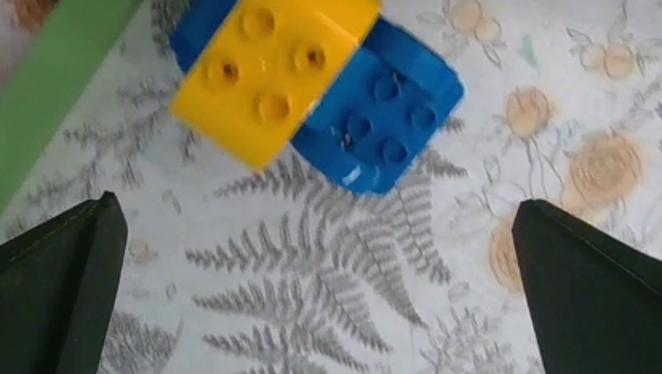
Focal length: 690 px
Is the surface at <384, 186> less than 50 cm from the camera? yes
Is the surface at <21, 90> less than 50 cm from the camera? yes
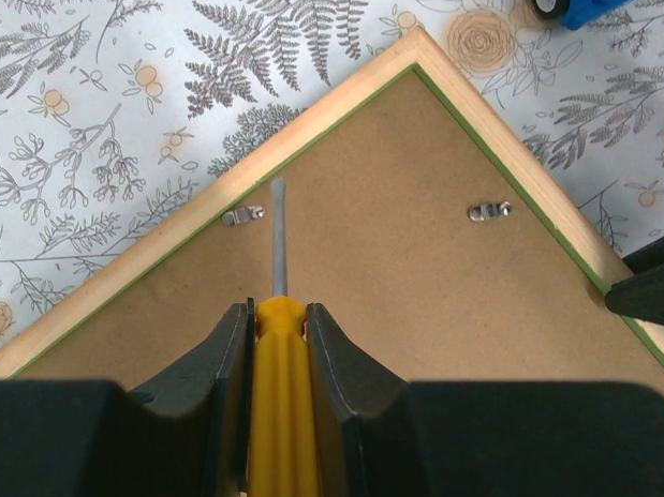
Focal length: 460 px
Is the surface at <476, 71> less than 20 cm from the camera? no
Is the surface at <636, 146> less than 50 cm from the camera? yes
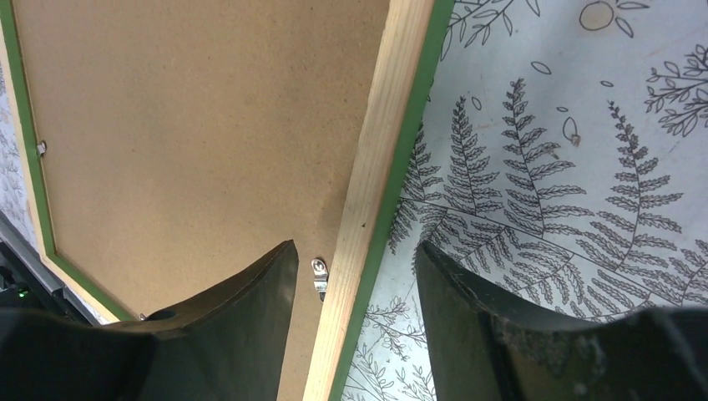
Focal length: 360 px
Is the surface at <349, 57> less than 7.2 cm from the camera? no
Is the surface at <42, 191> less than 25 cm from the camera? no
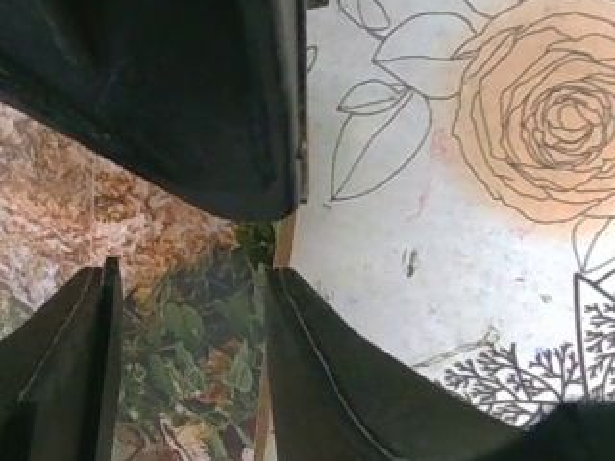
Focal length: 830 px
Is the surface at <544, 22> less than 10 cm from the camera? no
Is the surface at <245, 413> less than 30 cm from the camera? yes
